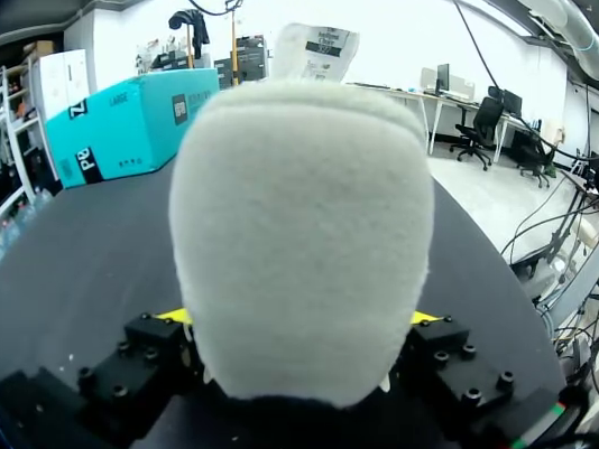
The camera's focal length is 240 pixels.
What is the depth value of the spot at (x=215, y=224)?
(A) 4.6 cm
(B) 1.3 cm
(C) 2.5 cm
(A)
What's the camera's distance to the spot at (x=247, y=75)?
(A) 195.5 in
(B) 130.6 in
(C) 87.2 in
(C)
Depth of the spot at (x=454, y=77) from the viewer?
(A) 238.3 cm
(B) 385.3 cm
(A)
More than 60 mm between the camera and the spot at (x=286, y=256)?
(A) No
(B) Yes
(A)
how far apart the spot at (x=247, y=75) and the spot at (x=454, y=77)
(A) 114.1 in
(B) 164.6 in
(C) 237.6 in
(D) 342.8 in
(A)
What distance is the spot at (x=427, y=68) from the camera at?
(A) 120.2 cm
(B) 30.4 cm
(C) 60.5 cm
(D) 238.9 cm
(D)
